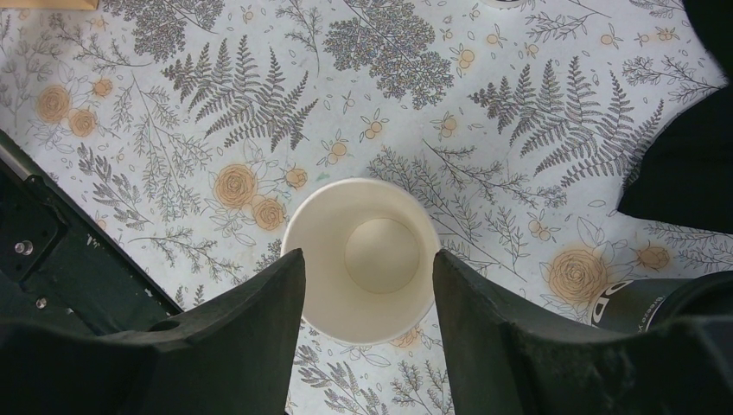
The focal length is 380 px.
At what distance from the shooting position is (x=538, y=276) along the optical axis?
0.288m

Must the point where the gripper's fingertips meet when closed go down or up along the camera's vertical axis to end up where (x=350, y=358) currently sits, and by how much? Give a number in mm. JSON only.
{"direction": "down", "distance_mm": 101}

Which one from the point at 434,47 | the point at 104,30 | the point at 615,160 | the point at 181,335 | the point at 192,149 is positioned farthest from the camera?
the point at 104,30

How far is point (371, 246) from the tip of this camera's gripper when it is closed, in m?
0.146

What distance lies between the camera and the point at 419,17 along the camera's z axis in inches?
12.59

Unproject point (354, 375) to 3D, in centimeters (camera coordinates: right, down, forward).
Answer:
(-1.2, 13.3, 30.2)

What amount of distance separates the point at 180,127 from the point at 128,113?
5.8cm

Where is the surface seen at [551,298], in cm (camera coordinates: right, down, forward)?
(13.9, 6.6, 28.5)

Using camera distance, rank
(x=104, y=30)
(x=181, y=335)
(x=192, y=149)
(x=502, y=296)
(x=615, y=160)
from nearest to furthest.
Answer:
(x=181, y=335), (x=502, y=296), (x=615, y=160), (x=192, y=149), (x=104, y=30)

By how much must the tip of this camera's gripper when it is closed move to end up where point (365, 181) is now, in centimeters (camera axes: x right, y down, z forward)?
(-0.2, -3.5, 5.4)

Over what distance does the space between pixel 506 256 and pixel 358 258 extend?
11.6 cm

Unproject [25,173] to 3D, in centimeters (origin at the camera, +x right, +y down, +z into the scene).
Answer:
(-34.1, -3.8, 36.6)

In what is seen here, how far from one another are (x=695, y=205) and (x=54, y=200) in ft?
1.796

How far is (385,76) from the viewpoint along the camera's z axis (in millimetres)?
320

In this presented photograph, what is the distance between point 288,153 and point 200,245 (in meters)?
0.114

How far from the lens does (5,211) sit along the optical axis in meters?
0.357

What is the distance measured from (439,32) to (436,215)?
0.156m

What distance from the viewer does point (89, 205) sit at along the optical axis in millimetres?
352

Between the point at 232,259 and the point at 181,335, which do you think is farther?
the point at 232,259

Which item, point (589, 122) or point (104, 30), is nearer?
point (589, 122)

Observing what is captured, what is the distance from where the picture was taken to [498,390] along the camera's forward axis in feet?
0.242

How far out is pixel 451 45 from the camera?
1.029 feet

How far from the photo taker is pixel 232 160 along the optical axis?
1.096ft

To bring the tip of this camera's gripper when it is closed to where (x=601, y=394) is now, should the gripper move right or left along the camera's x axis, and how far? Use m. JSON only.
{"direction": "right", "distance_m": 0.030}

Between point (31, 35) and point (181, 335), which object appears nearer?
point (181, 335)

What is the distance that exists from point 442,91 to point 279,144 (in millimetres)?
147

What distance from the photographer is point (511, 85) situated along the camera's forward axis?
0.995 ft
